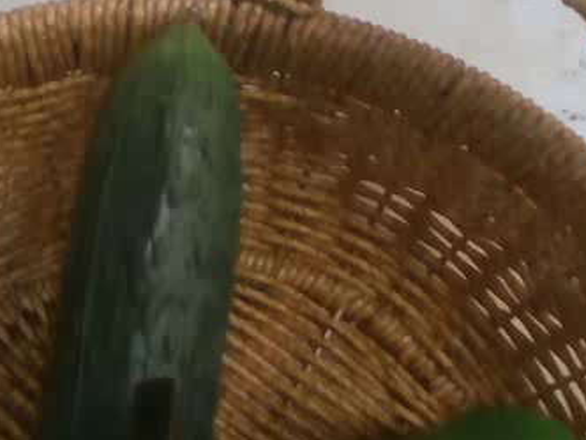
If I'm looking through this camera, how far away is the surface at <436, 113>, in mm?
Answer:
274 mm
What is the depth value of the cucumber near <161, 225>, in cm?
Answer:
21.1 cm
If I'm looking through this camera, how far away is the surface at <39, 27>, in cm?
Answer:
26.3 cm
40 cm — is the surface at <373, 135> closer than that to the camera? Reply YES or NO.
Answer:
YES
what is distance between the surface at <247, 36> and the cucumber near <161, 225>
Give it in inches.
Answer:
3.0 in
